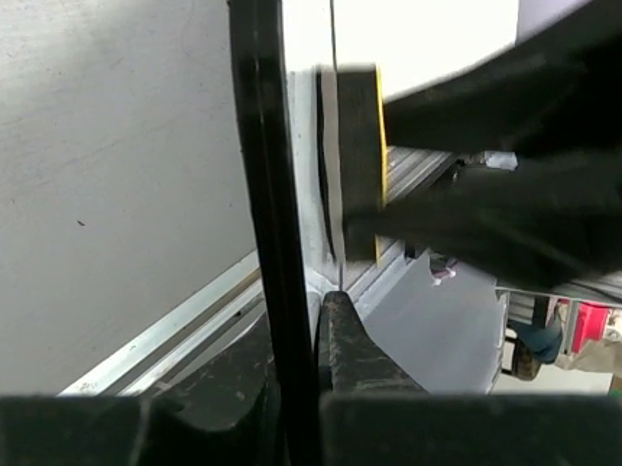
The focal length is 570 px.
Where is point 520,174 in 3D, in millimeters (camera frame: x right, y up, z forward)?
(59, 16, 157)

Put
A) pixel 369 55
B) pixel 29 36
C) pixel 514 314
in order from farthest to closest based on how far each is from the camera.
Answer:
pixel 514 314
pixel 369 55
pixel 29 36

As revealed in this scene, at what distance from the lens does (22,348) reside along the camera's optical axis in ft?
0.76

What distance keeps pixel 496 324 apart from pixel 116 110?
35.22 inches

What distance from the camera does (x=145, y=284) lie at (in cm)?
28.0

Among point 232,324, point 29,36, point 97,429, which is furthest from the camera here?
point 232,324

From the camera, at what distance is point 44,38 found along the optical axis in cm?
21.2

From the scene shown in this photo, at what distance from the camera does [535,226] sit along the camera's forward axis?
0.17m

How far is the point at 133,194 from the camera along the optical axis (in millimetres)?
263

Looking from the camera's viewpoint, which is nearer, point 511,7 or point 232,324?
point 232,324

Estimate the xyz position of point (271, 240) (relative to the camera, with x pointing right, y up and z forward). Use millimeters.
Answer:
(-5, -1, 71)

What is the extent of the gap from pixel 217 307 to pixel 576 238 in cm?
21.3

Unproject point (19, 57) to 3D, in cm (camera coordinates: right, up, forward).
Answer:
(-10.4, 6.3, 20.6)

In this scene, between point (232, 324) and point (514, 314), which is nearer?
point (232, 324)

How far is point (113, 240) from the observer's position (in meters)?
0.26

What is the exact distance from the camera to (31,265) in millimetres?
227

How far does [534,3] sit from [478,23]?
0.19m

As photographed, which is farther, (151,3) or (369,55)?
(369,55)

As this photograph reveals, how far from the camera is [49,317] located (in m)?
0.24

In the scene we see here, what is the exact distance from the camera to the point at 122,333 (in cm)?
27.4

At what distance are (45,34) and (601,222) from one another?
0.20 m

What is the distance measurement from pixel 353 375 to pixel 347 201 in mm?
87

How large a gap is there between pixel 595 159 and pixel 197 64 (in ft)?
0.64
